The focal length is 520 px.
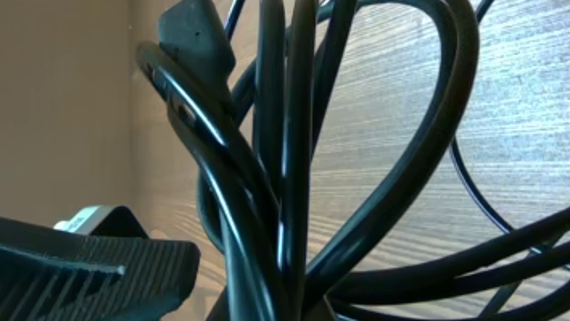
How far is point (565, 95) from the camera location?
25.2cm

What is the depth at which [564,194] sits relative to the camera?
257 mm

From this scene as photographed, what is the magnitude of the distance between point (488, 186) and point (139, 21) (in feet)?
2.495

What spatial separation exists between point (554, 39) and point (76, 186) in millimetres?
826

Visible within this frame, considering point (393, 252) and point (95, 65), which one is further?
point (95, 65)

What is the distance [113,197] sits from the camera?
93.8 centimetres

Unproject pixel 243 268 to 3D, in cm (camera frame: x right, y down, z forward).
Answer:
(-0.6, 1.5, 7.7)

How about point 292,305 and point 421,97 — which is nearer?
point 292,305

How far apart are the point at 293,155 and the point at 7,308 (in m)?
0.084

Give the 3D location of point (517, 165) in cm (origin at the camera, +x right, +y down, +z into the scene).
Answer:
(12.3, 0.2, 27.8)

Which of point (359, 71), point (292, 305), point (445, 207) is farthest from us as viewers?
point (359, 71)

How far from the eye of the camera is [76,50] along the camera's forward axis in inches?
36.00

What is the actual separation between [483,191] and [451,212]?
0.028 metres

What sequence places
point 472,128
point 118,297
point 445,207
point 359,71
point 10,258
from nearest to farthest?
point 118,297 → point 10,258 → point 472,128 → point 445,207 → point 359,71

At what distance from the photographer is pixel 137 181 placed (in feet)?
3.055

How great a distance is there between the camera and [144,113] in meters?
0.882

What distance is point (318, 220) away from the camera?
1.452ft

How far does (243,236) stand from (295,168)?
1.5cm

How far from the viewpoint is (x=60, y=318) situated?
0.103 m

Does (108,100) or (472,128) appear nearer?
(472,128)

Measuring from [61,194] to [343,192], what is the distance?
0.646 meters

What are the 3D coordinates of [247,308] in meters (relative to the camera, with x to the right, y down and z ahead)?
(-0.005, 0.020, 0.073)

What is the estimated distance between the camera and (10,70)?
0.860 meters
